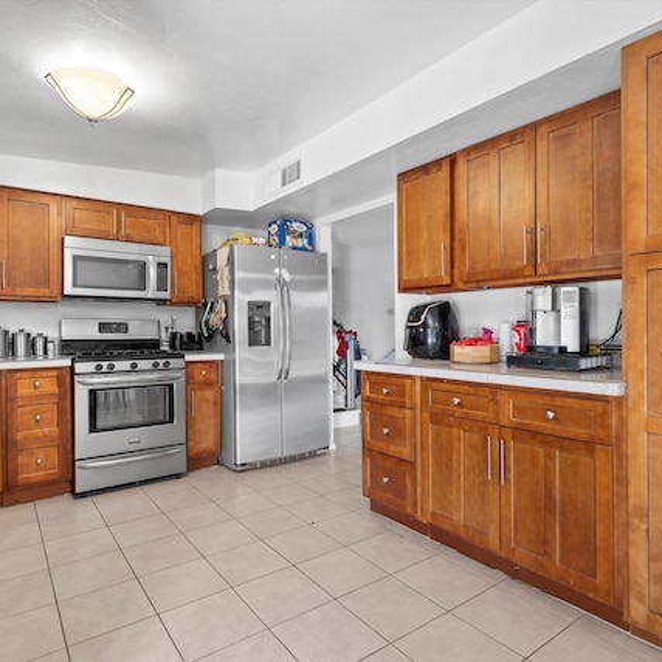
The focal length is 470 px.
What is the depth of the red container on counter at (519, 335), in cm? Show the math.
Endpoints: (519, 321), (520, 353)
Real size ≈ 18.5 cm
Size in pixels = sqrt((520 - 519)^2 + (353 - 321)^2) = 32 px
Distance from the camera = focal length * real size / size in pixels = 470 * 18.5 / 32 = 271.7 cm
